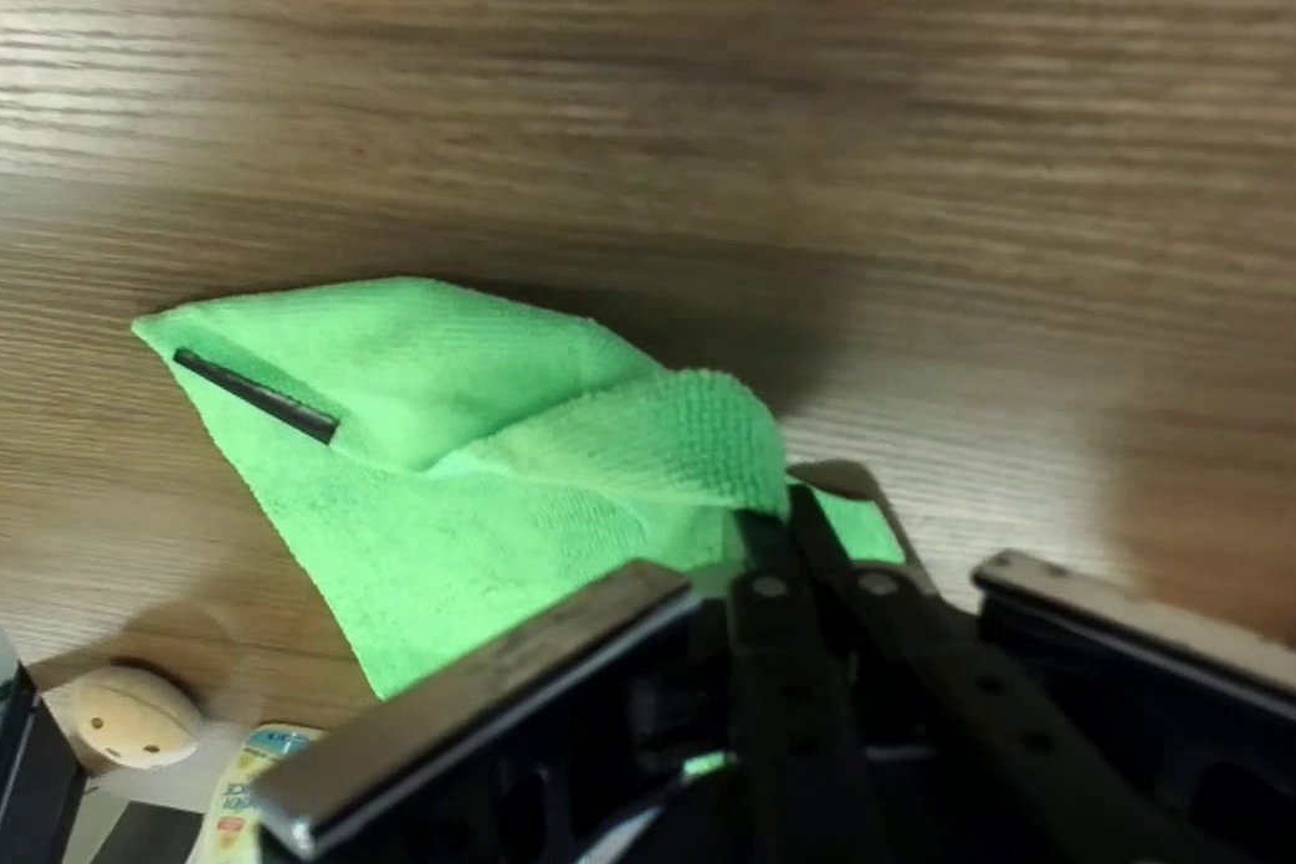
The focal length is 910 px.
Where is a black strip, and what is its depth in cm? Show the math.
Position in the image: (260, 395)
Endpoints: (175, 354), (333, 433)
Size in pixels = √((333 − 175)² + (433 − 354)²) = 177 px
True size ≈ 5.0 cm
Depth = focal length × true size ÷ size in pixels = 910 × 5.0 ÷ 177 = 25.7 cm
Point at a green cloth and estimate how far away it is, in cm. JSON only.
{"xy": [492, 405], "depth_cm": 23.3}
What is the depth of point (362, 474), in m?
0.267
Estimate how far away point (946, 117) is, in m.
0.197
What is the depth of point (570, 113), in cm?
21.2
